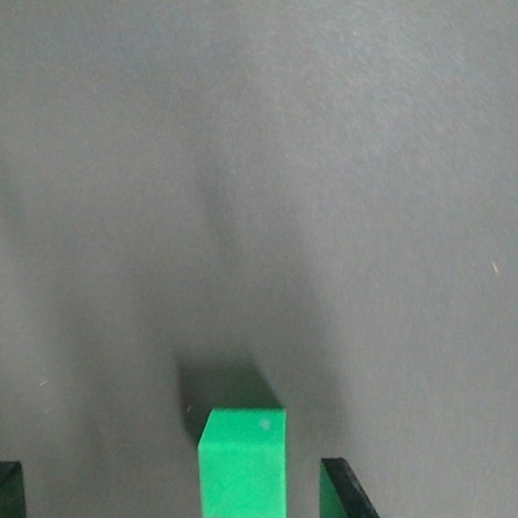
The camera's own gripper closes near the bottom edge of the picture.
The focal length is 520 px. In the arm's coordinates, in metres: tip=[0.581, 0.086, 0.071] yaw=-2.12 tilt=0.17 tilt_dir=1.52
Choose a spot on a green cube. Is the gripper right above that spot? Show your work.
Green cube: pixel (242, 446)
Where the gripper would land: (204, 417)
Gap right in the picture ≈ 0.018 m
Gap up in the picture ≈ -0.004 m
Picture right, in the arm's axes = (cos(yaw), sin(yaw)) = (cos(-2.12), sin(-2.12)) = (-0.522, -0.853)
Picture up, in the arm's axes = (-sin(yaw), cos(yaw)) = (0.853, -0.522)
Move = gap right × picture right + gap up × picture up = 0.018 × (-0.522, -0.853) + (-0.004) × (0.853, -0.522) = (-0.013, -0.013) m
Target = tip + move = (0.581, 0.086) + (-0.013, -0.013) = (0.568, 0.073) m
Distance to move = √((-0.013)² + (-0.013)²) = 0.018 m
Lined up (within 0.02 m)? 0.018 < 0.02, so yes
